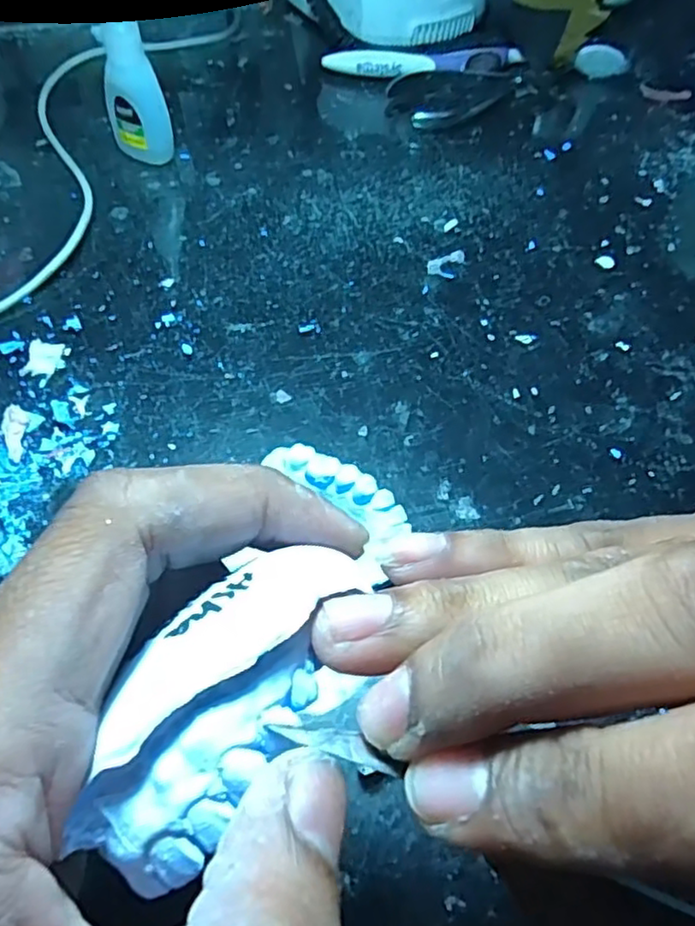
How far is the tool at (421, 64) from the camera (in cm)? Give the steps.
Edge pixels: (321, 65), (523, 61)
True size across the line of sight: about 12.4 cm
Apparent size = sqrt((523 - 321)^2 + (65 - 61)^2) = 202 px
Focal length: about 660 px
Depth = focal length * true size / apparent size = 660 * 12.4 / 202 = 40.5 cm
